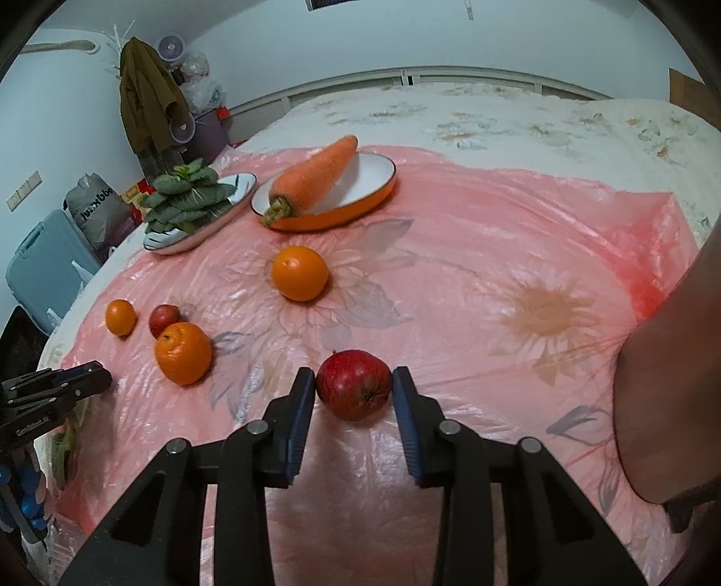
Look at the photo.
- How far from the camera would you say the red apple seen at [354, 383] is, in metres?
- 0.11 metres.
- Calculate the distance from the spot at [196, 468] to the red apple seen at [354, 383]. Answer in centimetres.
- 7 centimetres.
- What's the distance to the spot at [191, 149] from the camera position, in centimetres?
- 146 centimetres.
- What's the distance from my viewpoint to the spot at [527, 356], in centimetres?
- 13 centimetres.
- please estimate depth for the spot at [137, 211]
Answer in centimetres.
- 120 centimetres.
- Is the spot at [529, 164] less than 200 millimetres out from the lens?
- No.
